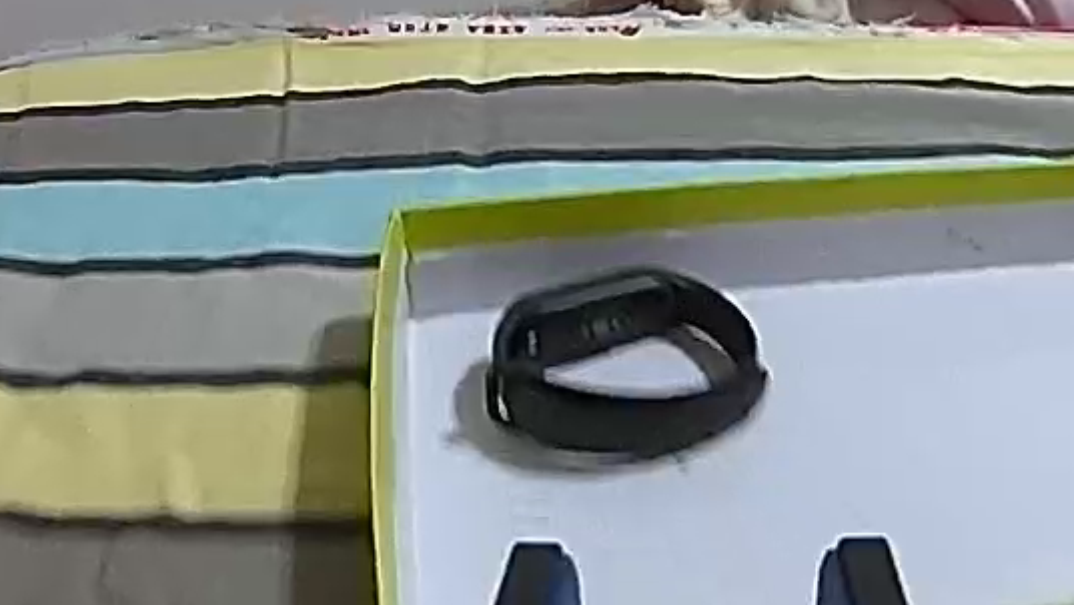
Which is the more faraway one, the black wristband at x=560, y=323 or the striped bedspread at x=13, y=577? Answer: The black wristband.
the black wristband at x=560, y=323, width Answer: ~6.9 centimeters.
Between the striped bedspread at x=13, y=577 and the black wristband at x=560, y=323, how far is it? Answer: ~14.5 centimeters.
